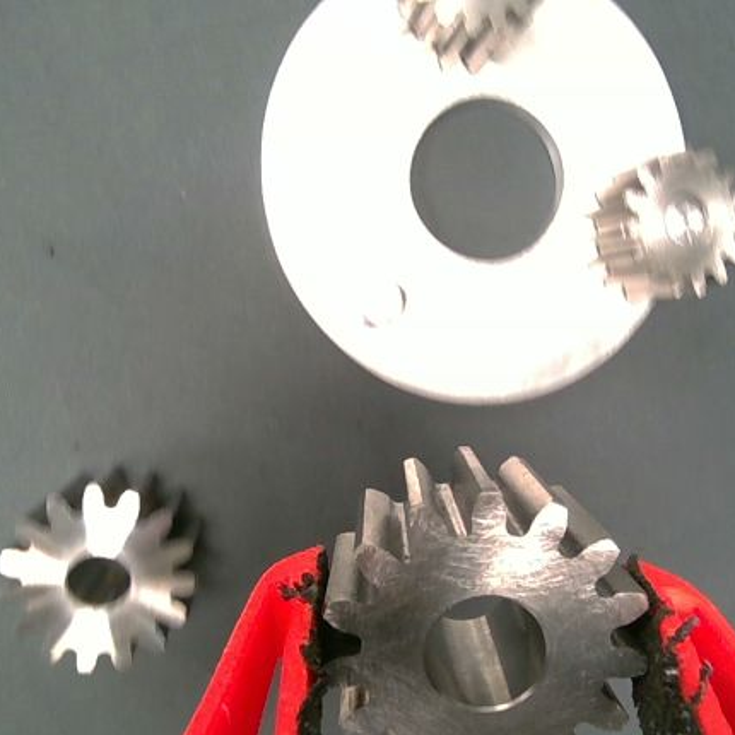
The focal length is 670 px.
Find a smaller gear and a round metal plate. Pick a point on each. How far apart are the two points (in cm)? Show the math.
Smaller gear: pixel (479, 641), depth ≈ 9.6 cm
Round metal plate: pixel (364, 205), depth ≈ 20.2 cm
Offset in the image plane ≈ 10.0 cm
Depth offset = 20.2 − 9.6 = 10.6 cm
Straight-line distance = √(offset in the image plane² + depth offset²) = √(10.0² + 10.6²) = 14.6 cm
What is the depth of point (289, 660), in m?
0.076
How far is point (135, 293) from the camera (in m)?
0.198
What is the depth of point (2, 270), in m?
0.190
